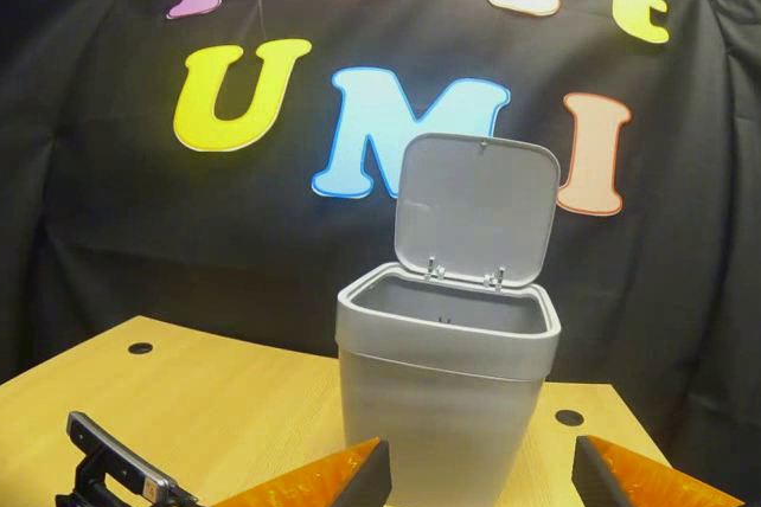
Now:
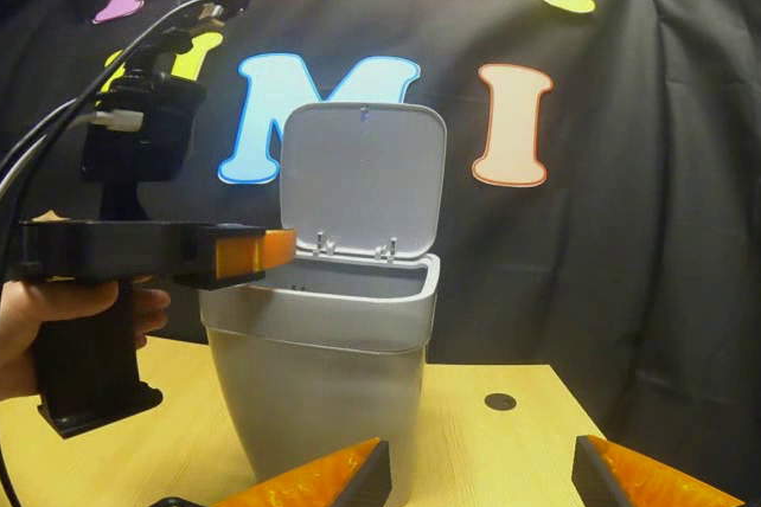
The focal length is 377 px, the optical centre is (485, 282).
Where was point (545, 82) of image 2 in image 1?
[625, 113]
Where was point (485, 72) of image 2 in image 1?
[569, 101]
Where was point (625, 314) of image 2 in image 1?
[683, 339]
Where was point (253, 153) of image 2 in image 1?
[347, 167]
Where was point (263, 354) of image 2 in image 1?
[393, 376]
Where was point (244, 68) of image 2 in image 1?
[337, 80]
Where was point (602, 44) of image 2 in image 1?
[675, 76]
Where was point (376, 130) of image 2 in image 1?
[492, 165]
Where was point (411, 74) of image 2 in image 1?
[502, 98]
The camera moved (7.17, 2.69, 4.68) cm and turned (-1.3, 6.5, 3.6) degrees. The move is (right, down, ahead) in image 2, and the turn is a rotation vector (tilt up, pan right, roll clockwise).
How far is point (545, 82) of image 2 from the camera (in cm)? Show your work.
Match in image 1: (625, 113)
Lens distortion: too large to triangulate
Depth ≈ 68.8 cm
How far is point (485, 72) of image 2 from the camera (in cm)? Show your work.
Match in image 1: (569, 101)
Lens distortion: too large to triangulate
Depth ≈ 65.0 cm
